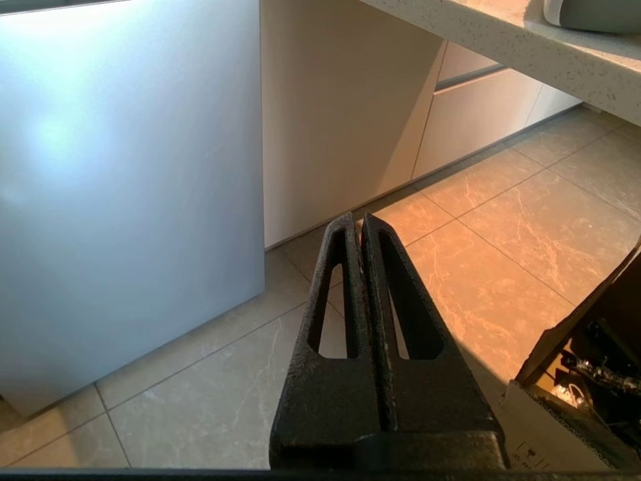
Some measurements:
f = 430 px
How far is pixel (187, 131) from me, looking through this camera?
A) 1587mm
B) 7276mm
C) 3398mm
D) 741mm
D
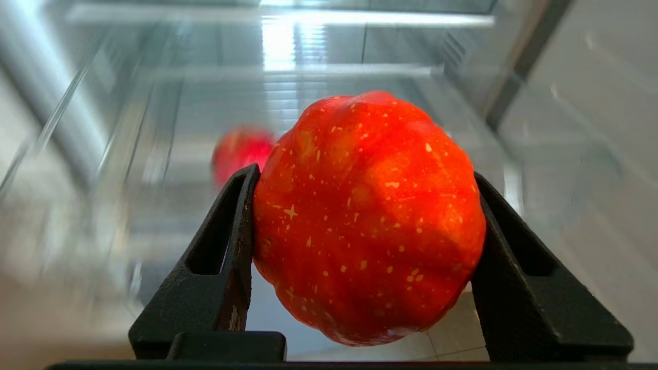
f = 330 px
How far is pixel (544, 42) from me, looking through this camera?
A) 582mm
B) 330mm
B
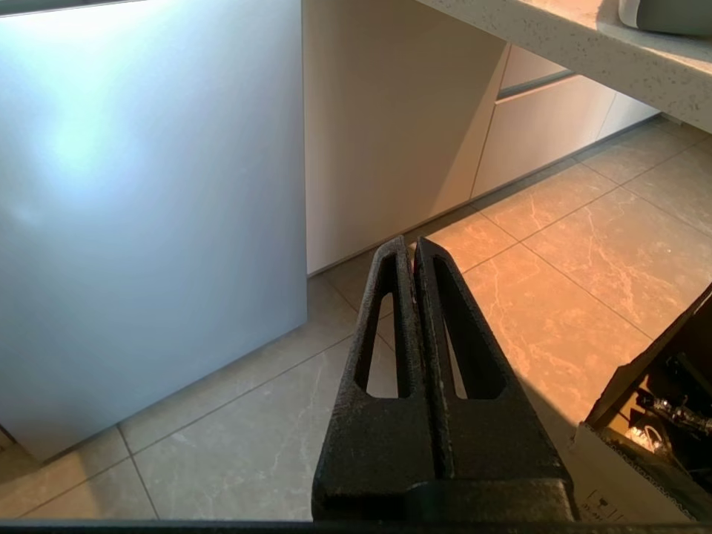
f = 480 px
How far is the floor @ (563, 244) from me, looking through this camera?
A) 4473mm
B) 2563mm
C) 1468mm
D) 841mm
C
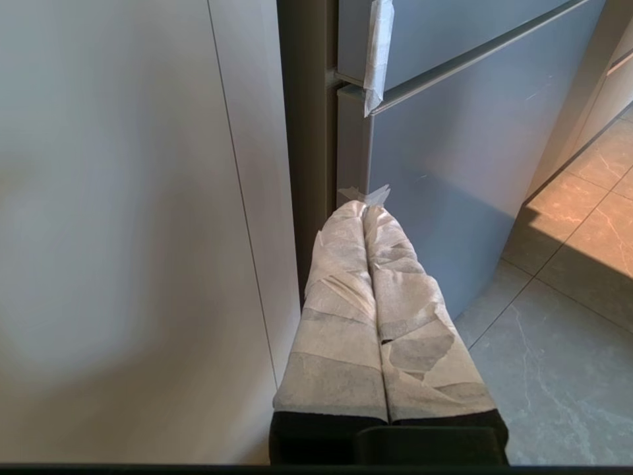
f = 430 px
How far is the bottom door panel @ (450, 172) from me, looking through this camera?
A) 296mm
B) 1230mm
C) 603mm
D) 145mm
C
